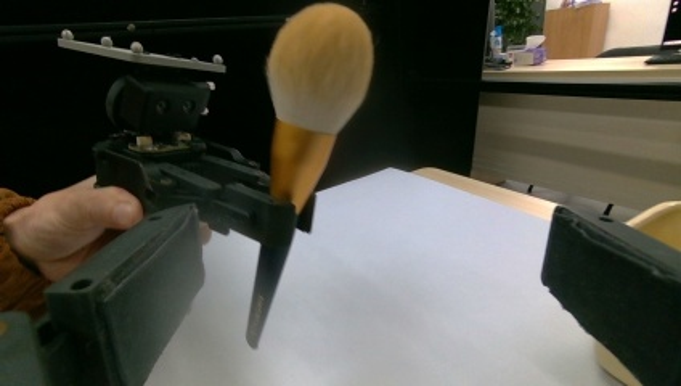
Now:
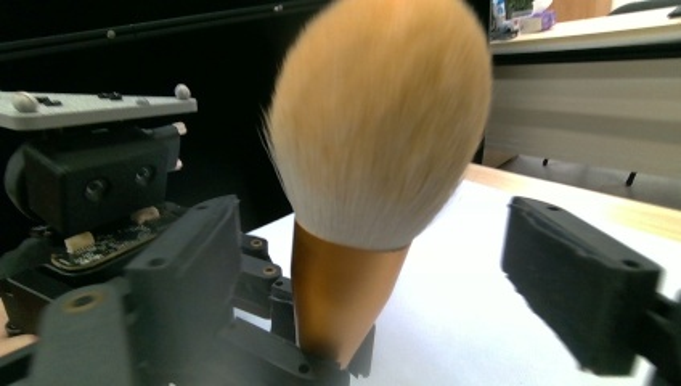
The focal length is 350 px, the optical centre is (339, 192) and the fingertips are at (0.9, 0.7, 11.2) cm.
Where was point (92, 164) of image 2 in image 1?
[163, 90]
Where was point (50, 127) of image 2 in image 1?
[147, 63]
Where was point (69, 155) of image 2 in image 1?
[151, 83]
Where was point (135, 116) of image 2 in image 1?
[190, 67]
